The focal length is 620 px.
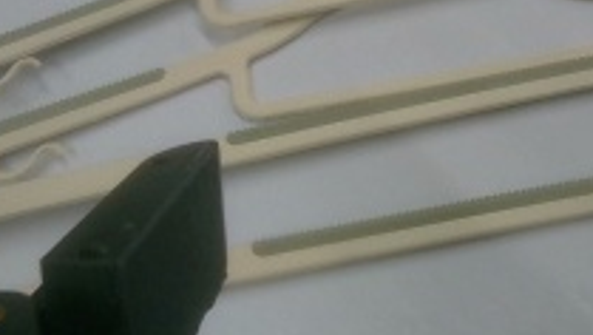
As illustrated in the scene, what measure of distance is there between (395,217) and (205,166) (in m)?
0.120

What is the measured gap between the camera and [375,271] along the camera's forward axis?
198mm

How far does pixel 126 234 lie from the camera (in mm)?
75

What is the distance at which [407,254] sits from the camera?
0.651 ft

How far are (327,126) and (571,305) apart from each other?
3.95 inches

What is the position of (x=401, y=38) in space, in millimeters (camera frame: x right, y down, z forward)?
(41, -50, 231)

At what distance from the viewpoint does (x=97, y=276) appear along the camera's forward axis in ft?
0.229

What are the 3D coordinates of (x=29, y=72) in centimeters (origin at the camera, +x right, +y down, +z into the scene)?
(-10.0, -3.7, 24.8)

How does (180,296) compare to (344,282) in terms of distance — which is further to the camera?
(344,282)

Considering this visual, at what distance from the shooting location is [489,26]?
8.96 inches

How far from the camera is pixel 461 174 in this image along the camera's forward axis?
206 mm

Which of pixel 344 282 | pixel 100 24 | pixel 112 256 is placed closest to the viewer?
pixel 112 256

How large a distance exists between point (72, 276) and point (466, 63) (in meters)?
0.183

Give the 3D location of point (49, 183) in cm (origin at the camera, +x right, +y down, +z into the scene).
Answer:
(-8.3, 0.5, 22.4)

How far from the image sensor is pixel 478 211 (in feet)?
0.656

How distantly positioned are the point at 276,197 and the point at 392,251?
4.4cm

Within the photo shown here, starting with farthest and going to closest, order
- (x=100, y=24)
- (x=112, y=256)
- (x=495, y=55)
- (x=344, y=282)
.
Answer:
(x=100, y=24), (x=495, y=55), (x=344, y=282), (x=112, y=256)

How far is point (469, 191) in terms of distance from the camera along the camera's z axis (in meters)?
0.204

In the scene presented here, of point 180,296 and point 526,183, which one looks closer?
point 180,296

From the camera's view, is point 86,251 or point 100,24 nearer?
point 86,251

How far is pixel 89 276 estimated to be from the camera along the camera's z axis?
0.070 meters

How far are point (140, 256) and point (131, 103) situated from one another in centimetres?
16.8
